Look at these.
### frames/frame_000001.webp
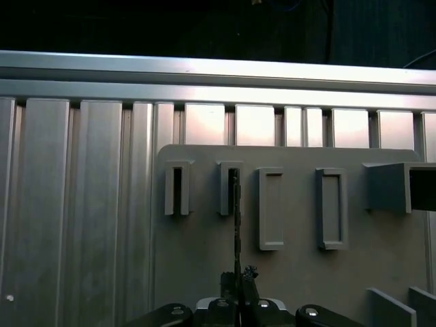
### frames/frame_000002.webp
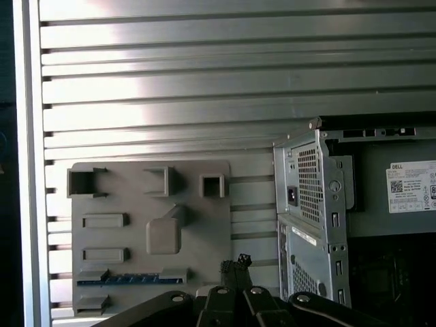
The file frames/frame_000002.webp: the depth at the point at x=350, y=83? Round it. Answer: 39 cm
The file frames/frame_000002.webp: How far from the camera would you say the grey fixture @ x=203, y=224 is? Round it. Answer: 37 cm
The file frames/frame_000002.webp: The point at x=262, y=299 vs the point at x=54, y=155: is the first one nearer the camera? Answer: Yep
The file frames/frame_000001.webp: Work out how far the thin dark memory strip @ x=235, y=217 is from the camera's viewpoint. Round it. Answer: 15 cm
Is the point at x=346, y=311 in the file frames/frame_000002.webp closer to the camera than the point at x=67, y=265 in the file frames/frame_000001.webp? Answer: Yep
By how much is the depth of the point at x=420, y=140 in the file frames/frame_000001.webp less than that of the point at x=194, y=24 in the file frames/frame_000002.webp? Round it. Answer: 16 cm
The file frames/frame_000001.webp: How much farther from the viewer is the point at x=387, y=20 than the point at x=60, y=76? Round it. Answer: 93 cm
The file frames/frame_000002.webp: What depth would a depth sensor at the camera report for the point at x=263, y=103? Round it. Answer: 39 cm
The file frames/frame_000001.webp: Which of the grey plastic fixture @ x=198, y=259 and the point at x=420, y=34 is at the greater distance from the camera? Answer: The point at x=420, y=34
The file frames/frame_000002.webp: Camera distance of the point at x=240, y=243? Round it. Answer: 38 cm
